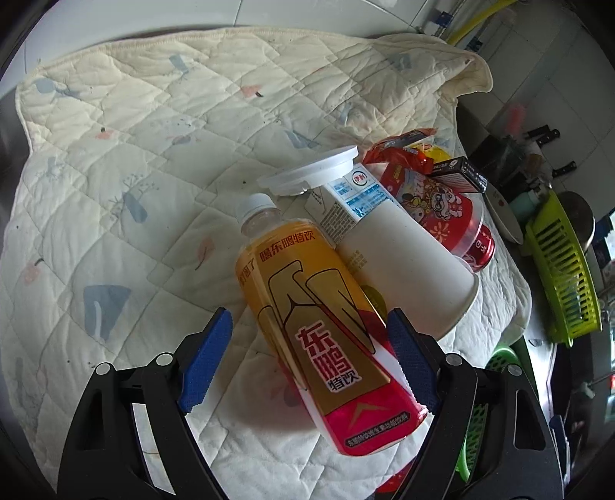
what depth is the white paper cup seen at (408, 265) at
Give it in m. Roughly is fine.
That's 0.13 m.

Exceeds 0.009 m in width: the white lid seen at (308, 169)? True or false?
True.

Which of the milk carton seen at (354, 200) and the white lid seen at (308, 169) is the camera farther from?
The milk carton, it's more distant.

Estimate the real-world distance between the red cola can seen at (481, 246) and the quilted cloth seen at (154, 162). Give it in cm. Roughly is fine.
Looks like 36 cm.

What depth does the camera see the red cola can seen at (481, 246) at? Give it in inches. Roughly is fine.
The camera is 8 in from the red cola can seen at (481, 246).

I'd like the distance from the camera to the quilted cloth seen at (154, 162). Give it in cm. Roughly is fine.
Its depth is about 19 cm.

